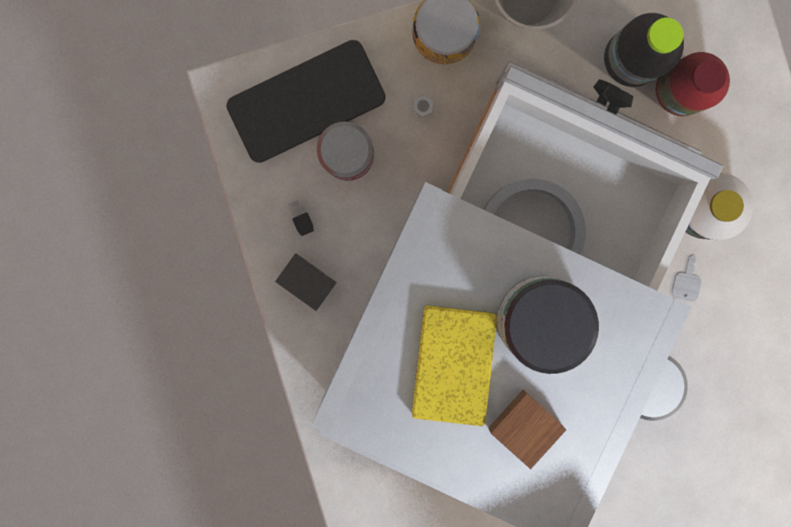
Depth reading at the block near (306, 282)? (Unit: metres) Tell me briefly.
The distance between the lens and the block near (306, 282) is 1.86m.
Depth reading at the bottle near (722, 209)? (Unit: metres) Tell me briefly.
The distance between the lens and the bottle near (722, 209) is 1.75m.
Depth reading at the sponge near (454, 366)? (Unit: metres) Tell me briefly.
The distance between the lens and the sponge near (454, 366) is 1.53m.
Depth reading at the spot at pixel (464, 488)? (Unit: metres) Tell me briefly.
The distance between the lens and the spot at pixel (464, 488) is 1.56m.
